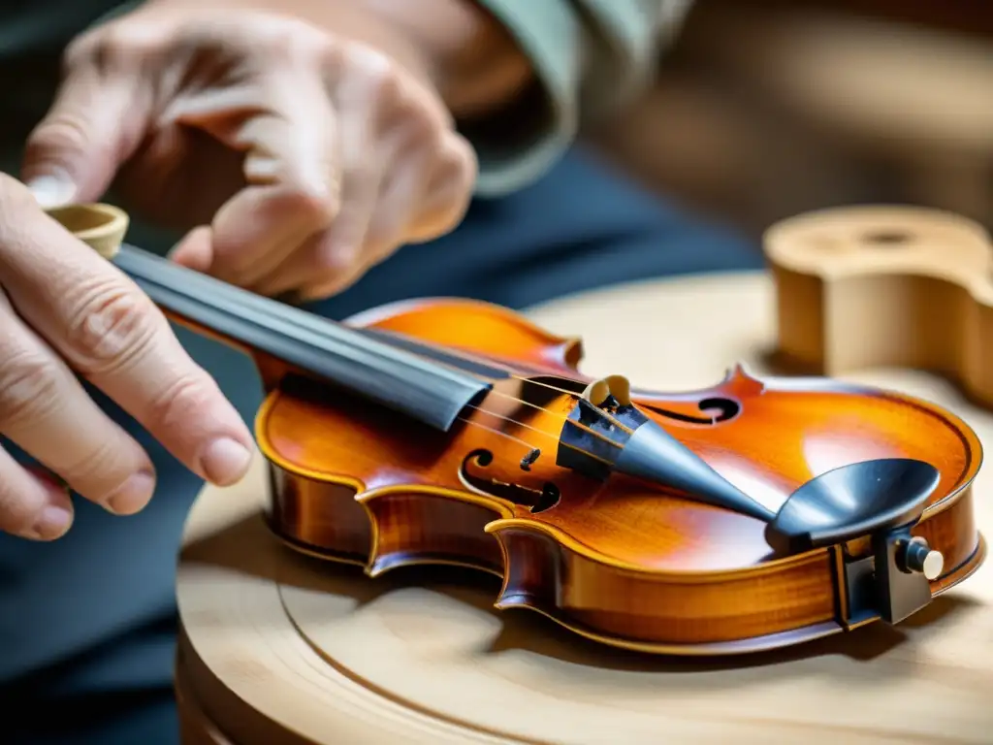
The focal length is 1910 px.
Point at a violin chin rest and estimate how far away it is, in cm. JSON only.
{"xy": [853, 503], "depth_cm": 58.5}
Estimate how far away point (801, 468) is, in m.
0.620
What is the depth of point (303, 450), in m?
0.680
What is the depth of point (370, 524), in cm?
65.3
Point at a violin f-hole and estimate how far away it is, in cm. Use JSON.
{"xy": [507, 488], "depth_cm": 63.9}
